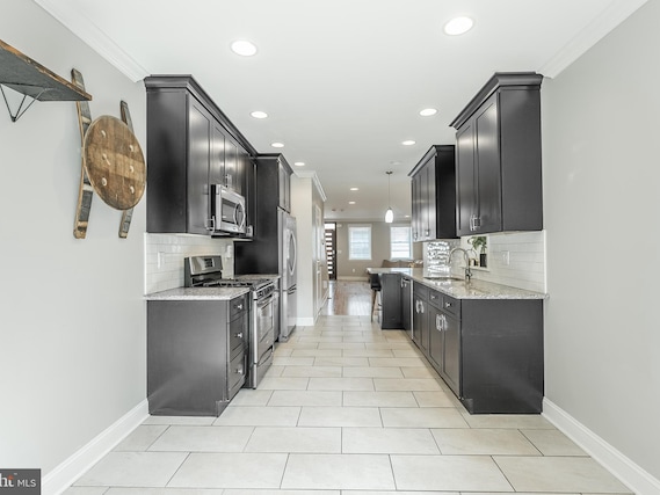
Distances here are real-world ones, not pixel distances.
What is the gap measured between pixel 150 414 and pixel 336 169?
14.5 feet

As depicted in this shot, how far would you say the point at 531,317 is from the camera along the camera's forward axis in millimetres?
2764

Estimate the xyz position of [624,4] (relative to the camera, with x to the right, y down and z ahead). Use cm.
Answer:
(156, -129, 195)

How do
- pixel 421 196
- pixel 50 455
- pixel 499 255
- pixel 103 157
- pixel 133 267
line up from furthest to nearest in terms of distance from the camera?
1. pixel 421 196
2. pixel 499 255
3. pixel 133 267
4. pixel 103 157
5. pixel 50 455

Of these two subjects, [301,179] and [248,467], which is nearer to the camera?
[248,467]

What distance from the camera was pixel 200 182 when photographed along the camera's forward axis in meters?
3.04

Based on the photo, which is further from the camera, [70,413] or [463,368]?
[463,368]

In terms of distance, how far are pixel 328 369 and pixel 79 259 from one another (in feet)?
8.35

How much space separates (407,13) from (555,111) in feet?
4.39

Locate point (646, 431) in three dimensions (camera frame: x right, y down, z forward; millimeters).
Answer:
(1583, 922, 1833)

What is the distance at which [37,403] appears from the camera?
1.80m

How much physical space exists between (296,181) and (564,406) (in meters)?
4.84

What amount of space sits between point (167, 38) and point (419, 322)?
3.67 m

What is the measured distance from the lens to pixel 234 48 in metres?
2.42

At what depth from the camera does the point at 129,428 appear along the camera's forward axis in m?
2.51

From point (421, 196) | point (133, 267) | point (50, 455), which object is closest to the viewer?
point (50, 455)

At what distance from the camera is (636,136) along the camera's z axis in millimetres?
1911

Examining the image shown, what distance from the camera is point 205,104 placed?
314 centimetres

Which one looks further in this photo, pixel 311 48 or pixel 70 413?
pixel 311 48

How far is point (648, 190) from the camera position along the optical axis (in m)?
1.82

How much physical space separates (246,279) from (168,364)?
1.45 m

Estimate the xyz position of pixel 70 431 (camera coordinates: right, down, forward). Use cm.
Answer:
(-141, 100, 201)

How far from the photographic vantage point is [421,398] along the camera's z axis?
10.1ft
